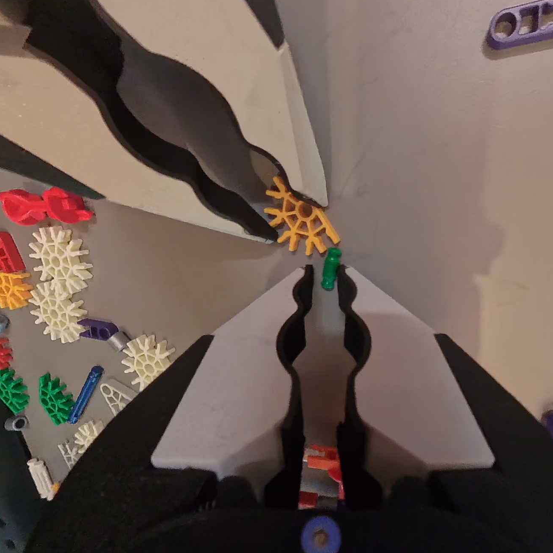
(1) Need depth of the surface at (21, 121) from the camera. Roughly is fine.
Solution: Roughly 10 centimeters.
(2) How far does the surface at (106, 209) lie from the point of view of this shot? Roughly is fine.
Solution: Looks like 20 centimeters.
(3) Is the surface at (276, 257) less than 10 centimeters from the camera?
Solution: no
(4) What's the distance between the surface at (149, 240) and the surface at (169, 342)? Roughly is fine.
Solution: They're about 6 centimeters apart.
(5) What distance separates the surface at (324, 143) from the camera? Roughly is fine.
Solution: I'd say 14 centimeters.
